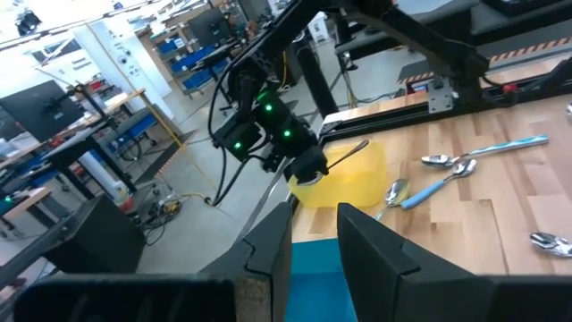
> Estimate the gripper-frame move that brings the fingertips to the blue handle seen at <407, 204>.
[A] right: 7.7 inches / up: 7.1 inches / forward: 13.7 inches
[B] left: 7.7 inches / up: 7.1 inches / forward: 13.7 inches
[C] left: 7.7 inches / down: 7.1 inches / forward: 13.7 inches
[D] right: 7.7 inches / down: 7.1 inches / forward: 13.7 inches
D
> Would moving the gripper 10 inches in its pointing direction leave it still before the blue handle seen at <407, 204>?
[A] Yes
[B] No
A
